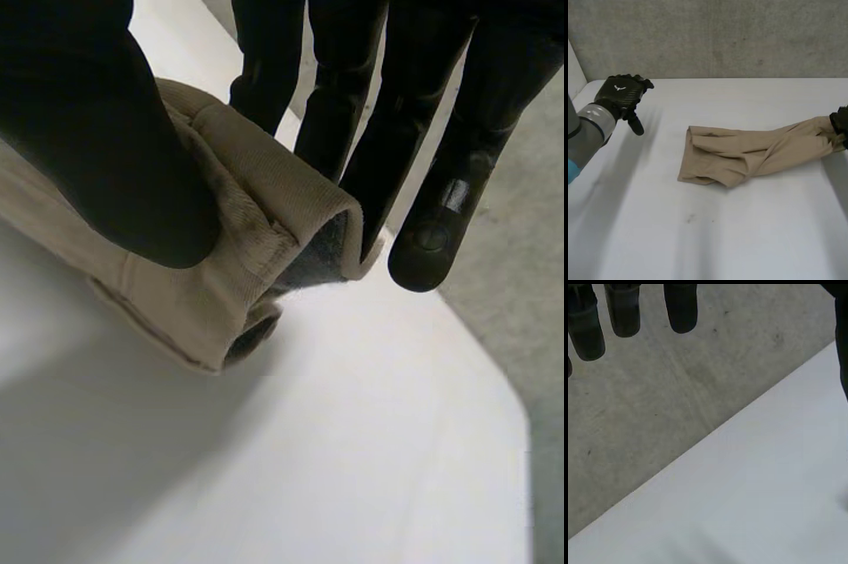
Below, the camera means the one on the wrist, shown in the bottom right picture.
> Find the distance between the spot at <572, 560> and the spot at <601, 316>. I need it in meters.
0.381 meters
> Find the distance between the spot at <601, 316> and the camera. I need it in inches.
22.2 inches
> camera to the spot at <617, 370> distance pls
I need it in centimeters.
58.2 centimeters
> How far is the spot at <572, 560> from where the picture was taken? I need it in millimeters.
489 millimeters
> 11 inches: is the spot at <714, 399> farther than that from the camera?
Yes
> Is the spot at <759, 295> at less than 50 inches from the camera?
Yes
